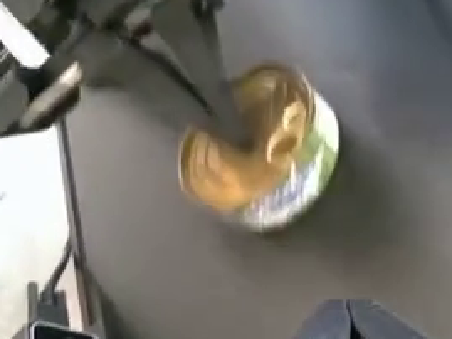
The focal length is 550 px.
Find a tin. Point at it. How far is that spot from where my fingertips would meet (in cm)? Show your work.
Where the fingertips would meet: at (351, 318), depth ≈ 10.9 cm
Tin: at (264, 155), depth ≈ 28.3 cm
Forward = object depth − fingertip depth = 28.3 − 10.9 = 17.4 cm
Right of the fingertips ≈ -2.8 cm
Down from the fingertips ≈ -5.5 cm
Distance = √(forward² + right² + down²) = √(17.4² + (-2.8)² + (-5.5)²) = 18.5 cm
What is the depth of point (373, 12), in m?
0.320
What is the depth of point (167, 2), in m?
0.252
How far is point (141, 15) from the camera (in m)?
0.250
